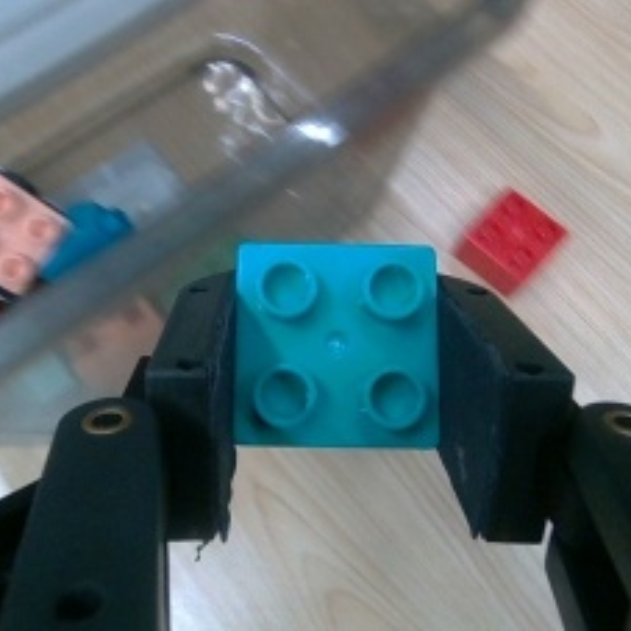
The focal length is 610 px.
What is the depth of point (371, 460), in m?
0.234
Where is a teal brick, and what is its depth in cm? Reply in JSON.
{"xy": [337, 343], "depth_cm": 9.7}
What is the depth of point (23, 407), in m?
0.223
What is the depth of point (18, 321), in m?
0.122
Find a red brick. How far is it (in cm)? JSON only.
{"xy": [510, 237], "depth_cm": 24.5}
